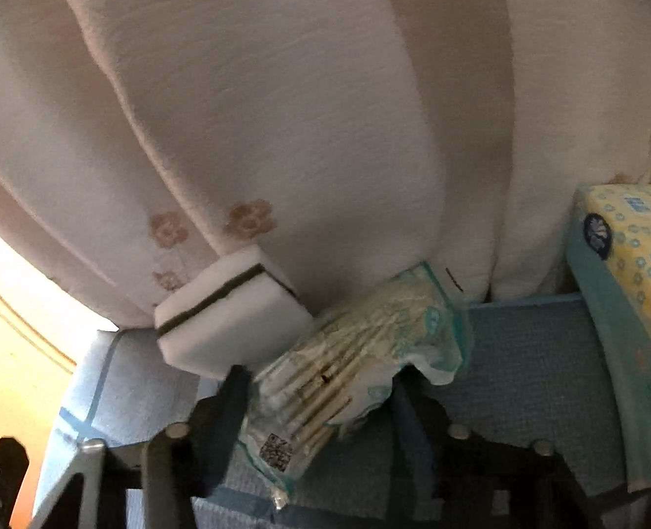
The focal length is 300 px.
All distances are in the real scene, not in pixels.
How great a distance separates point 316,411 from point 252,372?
0.034 meters

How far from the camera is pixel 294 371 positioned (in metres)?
0.108

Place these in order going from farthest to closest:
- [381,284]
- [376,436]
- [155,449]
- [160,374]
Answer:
[160,374] → [381,284] → [376,436] → [155,449]

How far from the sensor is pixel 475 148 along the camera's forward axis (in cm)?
9.7

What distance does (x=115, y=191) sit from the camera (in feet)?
0.354

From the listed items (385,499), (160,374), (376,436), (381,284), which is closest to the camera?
(385,499)

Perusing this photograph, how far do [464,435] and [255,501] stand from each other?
9.1cm

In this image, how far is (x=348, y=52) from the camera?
6.7cm

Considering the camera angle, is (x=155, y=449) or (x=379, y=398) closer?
(x=155, y=449)

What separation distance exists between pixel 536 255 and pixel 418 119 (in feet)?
0.316

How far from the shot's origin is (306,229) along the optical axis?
114mm

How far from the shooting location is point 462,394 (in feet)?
0.351

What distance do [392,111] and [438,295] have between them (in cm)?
7.7

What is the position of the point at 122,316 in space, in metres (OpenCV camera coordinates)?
(-0.154, 0.036, 0.190)

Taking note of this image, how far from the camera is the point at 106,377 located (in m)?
0.173

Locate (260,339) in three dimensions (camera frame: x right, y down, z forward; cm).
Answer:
(-2.6, 2.9, 11.5)

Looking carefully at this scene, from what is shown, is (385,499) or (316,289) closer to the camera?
(385,499)

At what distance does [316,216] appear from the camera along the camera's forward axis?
4.36 inches

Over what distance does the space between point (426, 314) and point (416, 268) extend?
29 millimetres

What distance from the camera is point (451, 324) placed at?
0.113m

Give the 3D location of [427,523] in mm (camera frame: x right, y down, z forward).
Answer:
(38, 90, 73)

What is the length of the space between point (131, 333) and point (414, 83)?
0.787 feet

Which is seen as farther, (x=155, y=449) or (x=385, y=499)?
(x=385, y=499)
